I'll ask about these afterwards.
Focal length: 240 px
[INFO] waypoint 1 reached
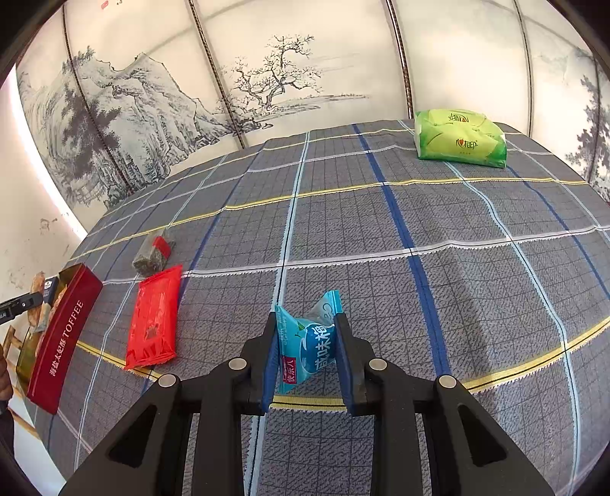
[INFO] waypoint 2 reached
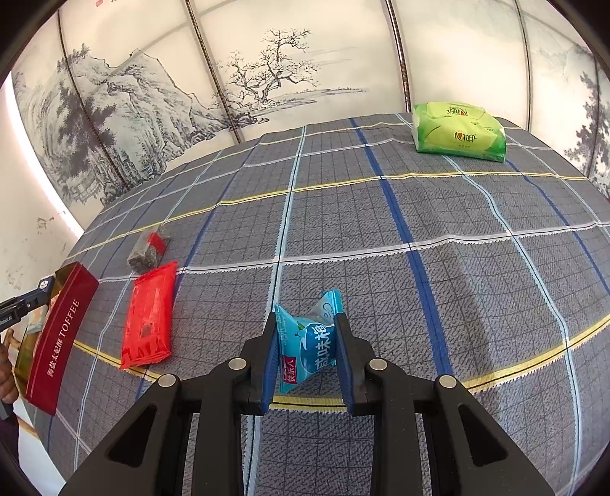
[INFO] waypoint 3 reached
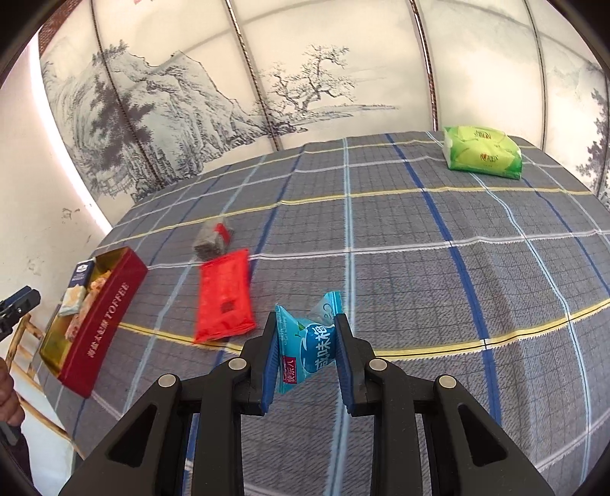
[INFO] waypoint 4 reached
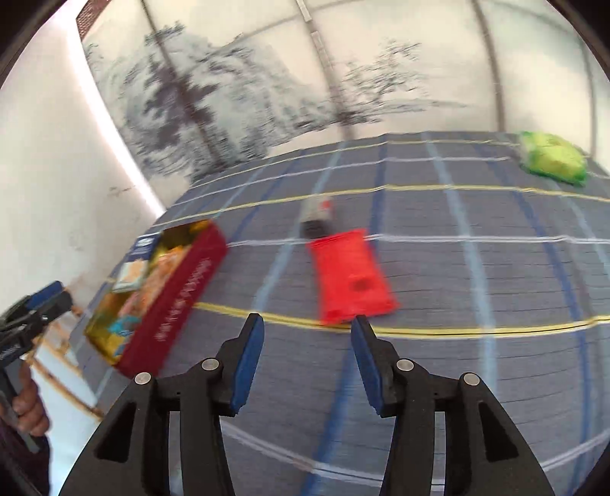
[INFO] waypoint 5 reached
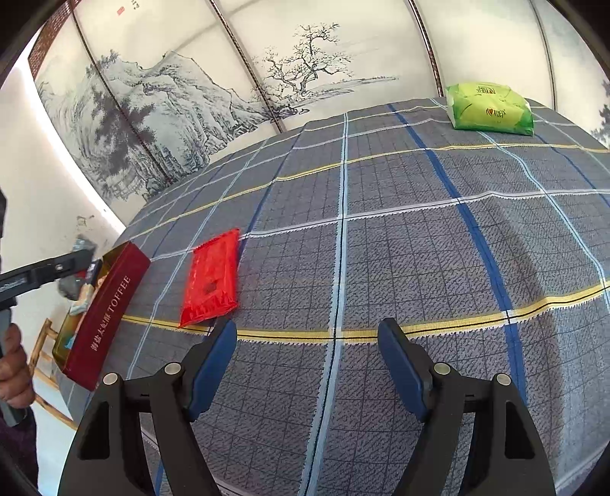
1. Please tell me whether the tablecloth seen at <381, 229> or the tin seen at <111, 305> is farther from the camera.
The more distant is the tin.
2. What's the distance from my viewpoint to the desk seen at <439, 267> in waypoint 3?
Around 7.3 inches.
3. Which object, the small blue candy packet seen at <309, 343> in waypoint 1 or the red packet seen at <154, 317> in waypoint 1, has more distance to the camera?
It would be the red packet.
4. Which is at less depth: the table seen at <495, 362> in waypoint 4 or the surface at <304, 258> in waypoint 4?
I'd say the table seen at <495, 362> in waypoint 4.
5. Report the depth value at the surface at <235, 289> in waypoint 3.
The camera is 8.4 inches from the surface at <235, 289> in waypoint 3.
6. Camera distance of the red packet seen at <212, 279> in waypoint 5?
Roughly 7.6 inches.
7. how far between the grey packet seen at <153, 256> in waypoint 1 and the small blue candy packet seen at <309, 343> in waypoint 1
Roughly 8.6 inches.
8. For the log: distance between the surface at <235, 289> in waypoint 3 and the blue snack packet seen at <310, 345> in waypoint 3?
It's about 5.2 inches.
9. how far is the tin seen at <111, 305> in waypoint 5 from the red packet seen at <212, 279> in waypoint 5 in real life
My estimate is 7.7 inches.
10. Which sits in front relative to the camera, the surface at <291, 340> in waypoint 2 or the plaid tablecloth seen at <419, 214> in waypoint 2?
Closer: the surface at <291, 340> in waypoint 2
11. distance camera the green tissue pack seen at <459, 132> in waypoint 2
Approximately 8.6 inches.
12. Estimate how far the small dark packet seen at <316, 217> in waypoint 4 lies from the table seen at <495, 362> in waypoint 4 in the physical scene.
Approximately 9.2 inches.
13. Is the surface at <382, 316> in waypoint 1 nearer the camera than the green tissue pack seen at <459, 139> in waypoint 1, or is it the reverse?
The surface at <382, 316> in waypoint 1 is closest.
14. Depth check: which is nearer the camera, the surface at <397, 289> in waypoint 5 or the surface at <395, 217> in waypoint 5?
The closer one is the surface at <397, 289> in waypoint 5.
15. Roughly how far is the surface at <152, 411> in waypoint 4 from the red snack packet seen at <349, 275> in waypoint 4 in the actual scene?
The distance is about 7.2 inches.
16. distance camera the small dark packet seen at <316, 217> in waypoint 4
Roughly 10.6 inches.
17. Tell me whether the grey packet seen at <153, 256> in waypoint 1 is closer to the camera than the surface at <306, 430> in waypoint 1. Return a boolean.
False
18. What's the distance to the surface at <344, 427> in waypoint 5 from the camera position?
The depth is 3.7 inches.
